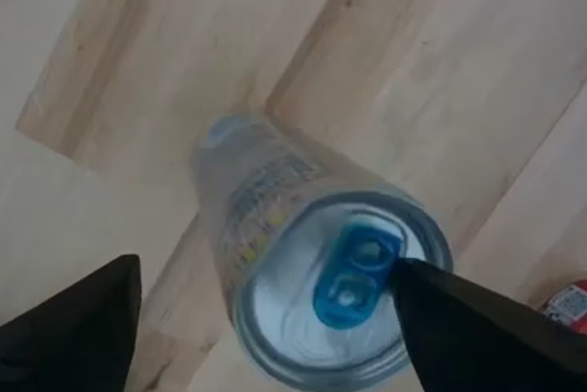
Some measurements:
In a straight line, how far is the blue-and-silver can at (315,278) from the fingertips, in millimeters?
8
